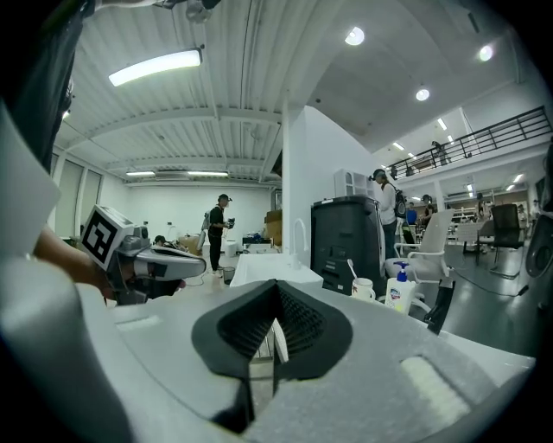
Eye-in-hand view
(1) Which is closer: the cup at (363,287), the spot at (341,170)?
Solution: The cup at (363,287)
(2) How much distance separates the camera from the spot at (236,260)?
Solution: 11.9 feet
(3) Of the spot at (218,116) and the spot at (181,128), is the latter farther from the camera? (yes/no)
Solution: Yes
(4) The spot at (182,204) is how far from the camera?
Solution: 13.2 feet
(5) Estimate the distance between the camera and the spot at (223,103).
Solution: 4.8 feet
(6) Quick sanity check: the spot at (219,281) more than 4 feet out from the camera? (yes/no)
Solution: Yes
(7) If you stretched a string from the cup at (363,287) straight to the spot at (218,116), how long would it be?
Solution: 7.7 feet
